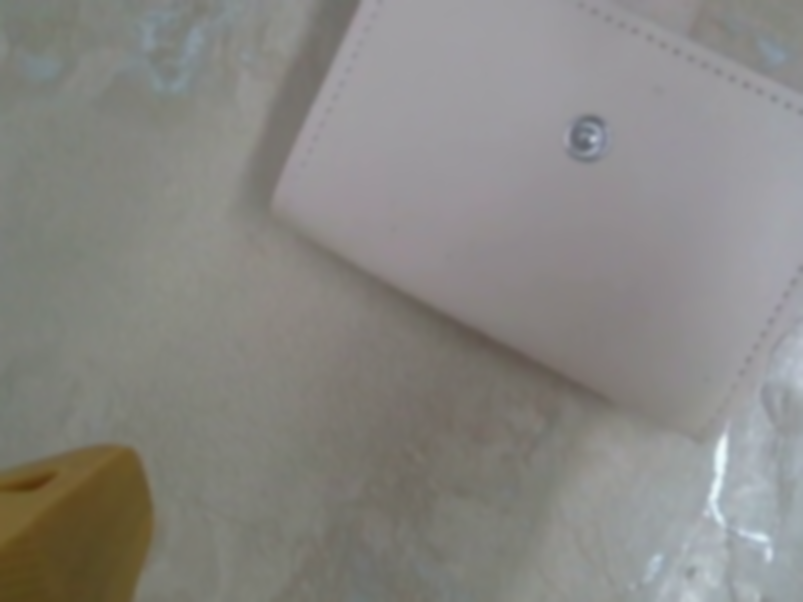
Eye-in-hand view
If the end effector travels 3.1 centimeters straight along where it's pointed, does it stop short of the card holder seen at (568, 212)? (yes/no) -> yes
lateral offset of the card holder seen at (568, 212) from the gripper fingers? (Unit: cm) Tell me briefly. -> Around 1.9 centimeters right.
